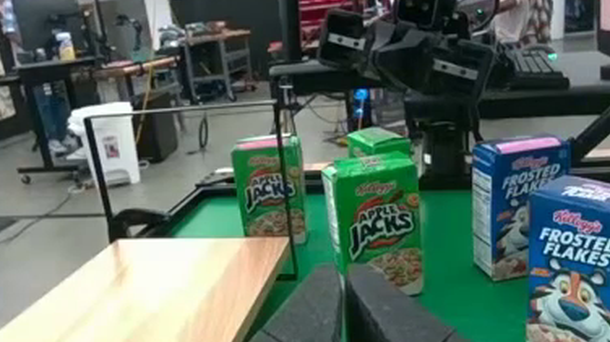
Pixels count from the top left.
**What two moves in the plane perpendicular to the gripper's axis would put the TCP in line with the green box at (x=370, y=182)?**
5.2cm right / 8.3cm down

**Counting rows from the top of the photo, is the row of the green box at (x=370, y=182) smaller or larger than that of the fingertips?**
smaller

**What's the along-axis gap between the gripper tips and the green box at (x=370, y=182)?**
31.4cm

